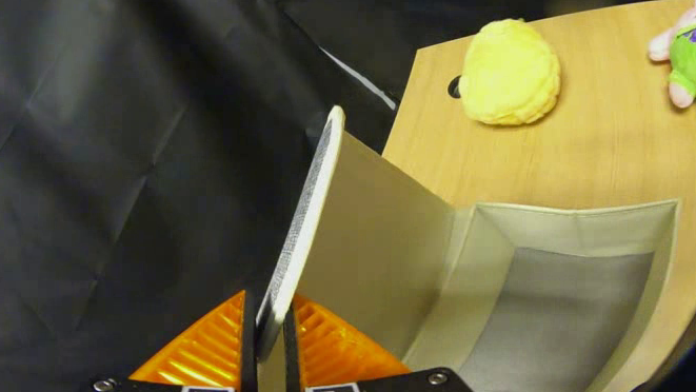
The yellow plush toy located at 509,72 and the spot at pixel 35,200 differ in depth, and the closer of them is the yellow plush toy located at 509,72.
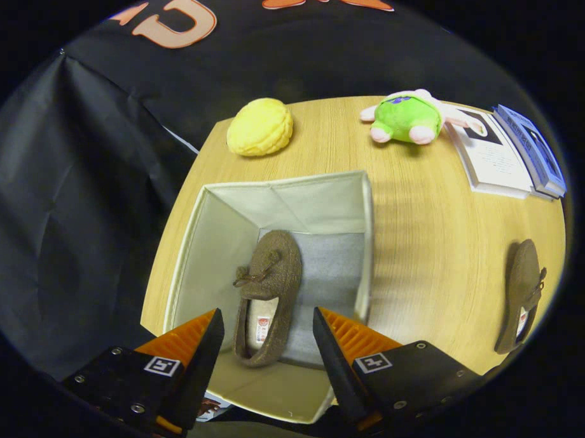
The storage box located at 211,244 and the spot at pixel 256,114 differ in depth, and the closer of them is the storage box located at 211,244.
